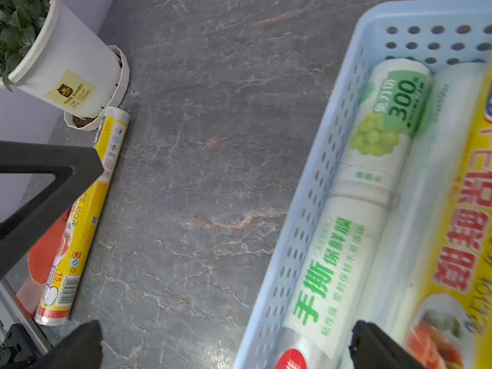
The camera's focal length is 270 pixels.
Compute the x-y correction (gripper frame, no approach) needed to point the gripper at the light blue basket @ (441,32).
right by 0.158m; up by 0.094m
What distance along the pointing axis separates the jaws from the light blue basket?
about 0.163m
